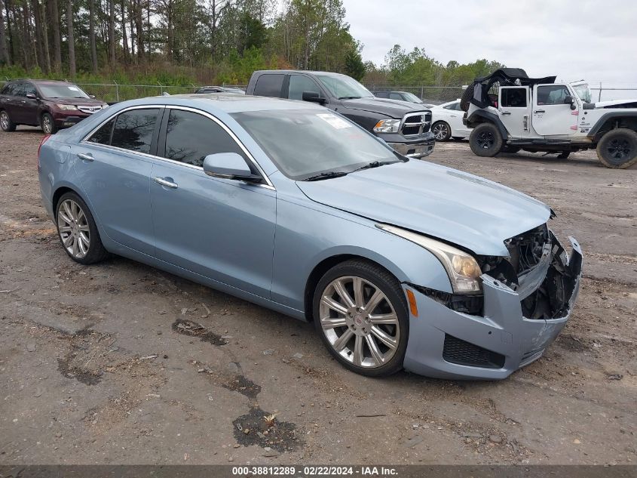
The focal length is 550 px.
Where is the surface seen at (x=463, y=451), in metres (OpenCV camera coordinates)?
(0.73, 1.06, 2.74)

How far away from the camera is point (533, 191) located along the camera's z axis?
9.77 m

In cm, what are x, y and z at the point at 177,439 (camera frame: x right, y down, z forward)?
(-73, 103, 282)

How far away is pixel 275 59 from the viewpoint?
56.4 metres

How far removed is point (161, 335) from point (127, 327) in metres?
0.32

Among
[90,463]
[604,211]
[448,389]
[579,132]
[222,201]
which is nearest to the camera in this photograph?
[90,463]

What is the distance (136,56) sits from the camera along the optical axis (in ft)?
169

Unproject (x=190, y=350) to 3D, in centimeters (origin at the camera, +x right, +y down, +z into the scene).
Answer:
(-88, 76, 375)

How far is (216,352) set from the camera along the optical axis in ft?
12.2

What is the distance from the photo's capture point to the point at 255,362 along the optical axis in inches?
142

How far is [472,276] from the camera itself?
305cm

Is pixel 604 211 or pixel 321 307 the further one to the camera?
pixel 604 211

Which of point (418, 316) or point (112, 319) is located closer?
point (418, 316)

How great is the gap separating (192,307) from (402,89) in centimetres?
3345

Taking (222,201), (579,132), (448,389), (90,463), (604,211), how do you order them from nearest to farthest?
(90,463)
(448,389)
(222,201)
(604,211)
(579,132)

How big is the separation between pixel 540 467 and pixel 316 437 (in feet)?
3.59

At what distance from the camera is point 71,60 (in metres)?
37.4

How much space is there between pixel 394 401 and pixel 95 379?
5.98 feet

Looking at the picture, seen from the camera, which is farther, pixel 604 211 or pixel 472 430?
pixel 604 211

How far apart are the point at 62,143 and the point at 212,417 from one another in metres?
3.53

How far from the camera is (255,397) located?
10.5 feet

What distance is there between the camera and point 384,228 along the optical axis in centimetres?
323

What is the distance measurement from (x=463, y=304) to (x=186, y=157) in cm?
242
